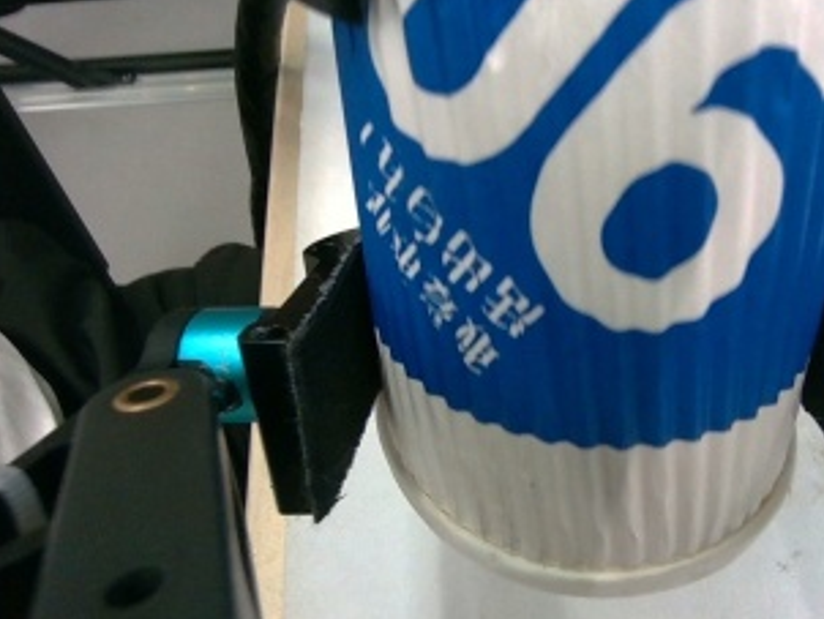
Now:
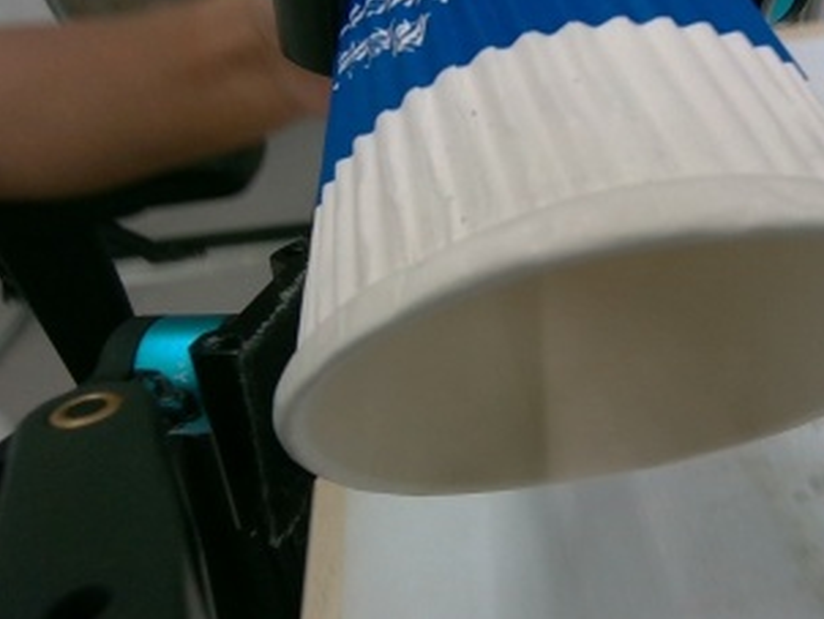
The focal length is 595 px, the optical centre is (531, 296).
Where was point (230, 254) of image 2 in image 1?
[169, 82]
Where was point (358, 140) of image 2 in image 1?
moved
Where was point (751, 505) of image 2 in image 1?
hidden
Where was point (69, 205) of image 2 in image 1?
out of view
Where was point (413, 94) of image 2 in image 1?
moved
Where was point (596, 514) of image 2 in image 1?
hidden
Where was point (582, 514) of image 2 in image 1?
hidden
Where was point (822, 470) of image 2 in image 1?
out of view
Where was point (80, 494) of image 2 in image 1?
on the gripper
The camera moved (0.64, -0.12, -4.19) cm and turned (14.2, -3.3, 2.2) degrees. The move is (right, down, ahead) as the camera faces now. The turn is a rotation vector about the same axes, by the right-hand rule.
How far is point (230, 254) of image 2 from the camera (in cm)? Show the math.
Same point in image 1: (169, 82)
Lens distortion: small
Corrected for the turn = (169, 82) rotated by (-14.2, 3.3, -2.2) degrees = (227, 254)
Shift in x = 227 - 230 = -3 px, too small to triangulate
Depth by eye ≈ 141.3 cm
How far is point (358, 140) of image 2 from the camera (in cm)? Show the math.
Same point in image 1: it moved, so can't triangulate
Depth by eye ≈ 6.7 cm
